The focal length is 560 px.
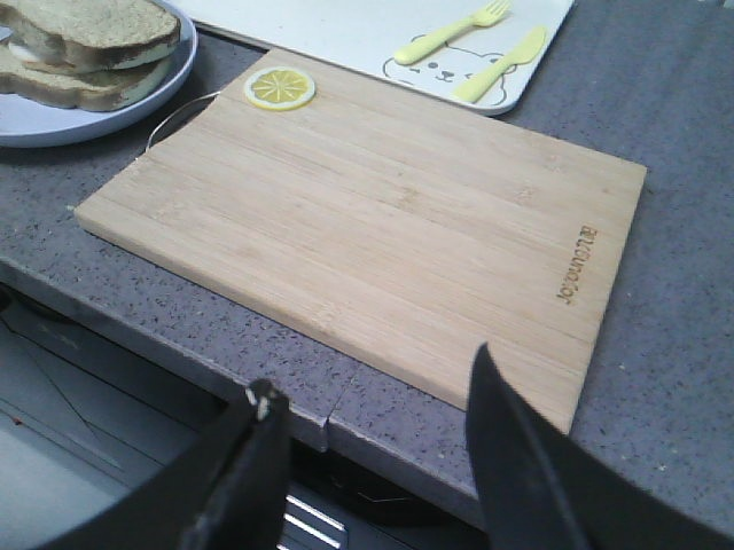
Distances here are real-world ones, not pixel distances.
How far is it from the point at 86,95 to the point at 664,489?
1.536 ft

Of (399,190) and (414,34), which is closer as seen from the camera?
(399,190)

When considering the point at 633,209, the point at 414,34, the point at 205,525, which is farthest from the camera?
the point at 414,34

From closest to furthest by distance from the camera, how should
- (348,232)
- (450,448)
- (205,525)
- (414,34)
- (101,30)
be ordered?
(205,525) → (450,448) → (348,232) → (101,30) → (414,34)

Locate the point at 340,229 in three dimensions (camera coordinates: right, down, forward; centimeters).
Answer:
(-1.5, -2.1, 36.9)

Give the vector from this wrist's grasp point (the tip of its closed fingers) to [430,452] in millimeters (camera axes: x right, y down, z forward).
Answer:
(32, 67, 178)

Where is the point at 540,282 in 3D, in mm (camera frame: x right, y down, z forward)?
(109, 13, 347)

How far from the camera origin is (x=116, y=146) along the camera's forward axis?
1.443ft

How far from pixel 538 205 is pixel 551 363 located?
124 mm

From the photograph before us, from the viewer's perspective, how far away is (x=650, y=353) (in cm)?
33.8

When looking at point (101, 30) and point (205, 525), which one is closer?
point (205, 525)

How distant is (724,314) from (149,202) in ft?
1.239

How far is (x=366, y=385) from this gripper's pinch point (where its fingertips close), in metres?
0.204

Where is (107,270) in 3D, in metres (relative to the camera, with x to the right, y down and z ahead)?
(-0.162, 0.006, 0.360)

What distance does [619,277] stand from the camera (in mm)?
374

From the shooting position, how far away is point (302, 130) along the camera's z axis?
43.3 cm

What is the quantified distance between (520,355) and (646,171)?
0.199 m

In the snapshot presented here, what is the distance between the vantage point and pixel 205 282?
1.143 feet

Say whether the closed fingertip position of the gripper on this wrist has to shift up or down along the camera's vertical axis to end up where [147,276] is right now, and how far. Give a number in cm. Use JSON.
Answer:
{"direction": "up", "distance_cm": 2.2}

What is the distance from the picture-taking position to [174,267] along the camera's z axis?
1.162 feet

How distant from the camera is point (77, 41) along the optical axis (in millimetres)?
423

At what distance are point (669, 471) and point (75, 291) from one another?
35.1 centimetres

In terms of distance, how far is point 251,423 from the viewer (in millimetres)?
92

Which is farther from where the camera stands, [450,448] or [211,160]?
[211,160]

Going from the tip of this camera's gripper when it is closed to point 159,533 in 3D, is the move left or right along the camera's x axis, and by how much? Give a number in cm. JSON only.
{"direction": "left", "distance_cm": 2.6}

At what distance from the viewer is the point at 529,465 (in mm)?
79

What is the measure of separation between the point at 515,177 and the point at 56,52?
358 millimetres
